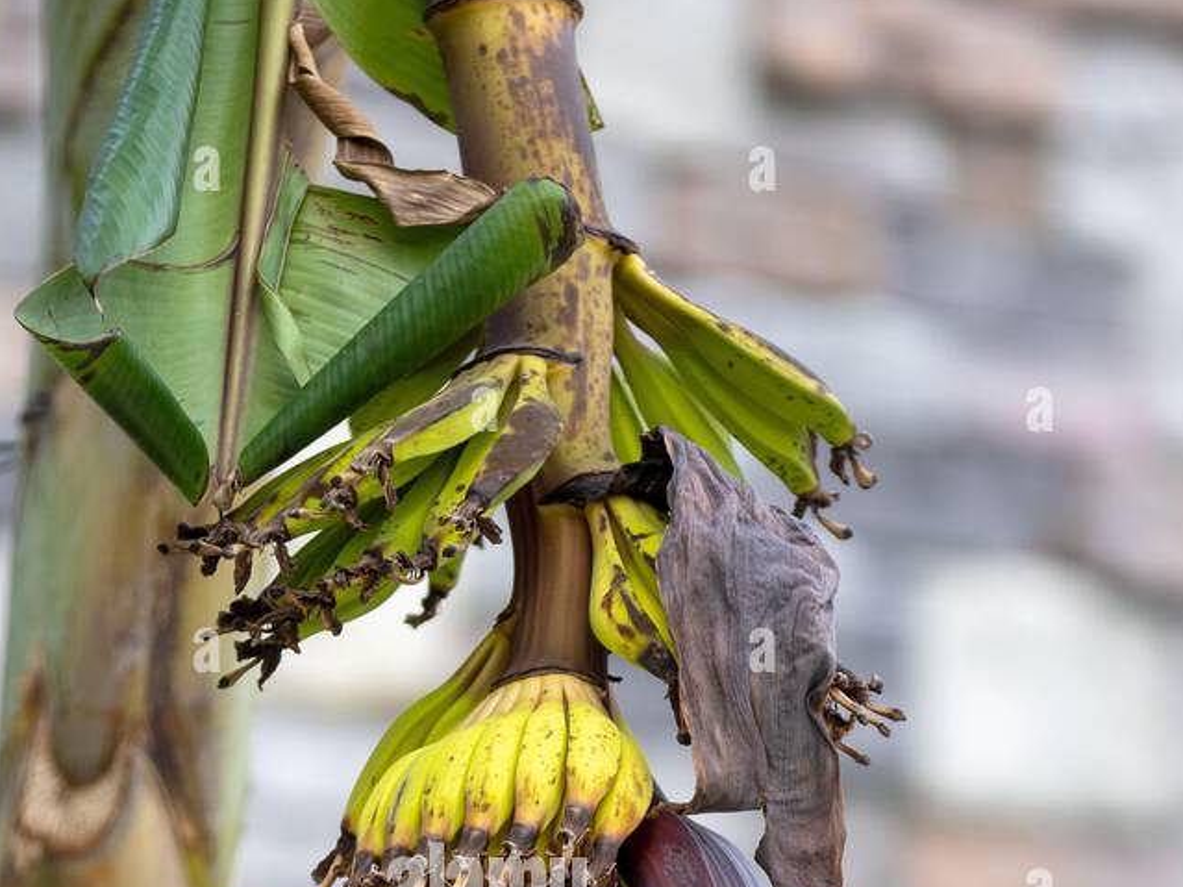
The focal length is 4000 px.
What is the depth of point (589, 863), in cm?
107.5
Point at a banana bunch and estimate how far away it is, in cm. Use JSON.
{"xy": [386, 502], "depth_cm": 106.3}
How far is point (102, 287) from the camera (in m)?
1.048
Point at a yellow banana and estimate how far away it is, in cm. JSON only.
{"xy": [430, 715], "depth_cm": 114.3}
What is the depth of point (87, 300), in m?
1.046
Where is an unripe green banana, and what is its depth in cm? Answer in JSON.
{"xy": [734, 354], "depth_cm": 114.4}
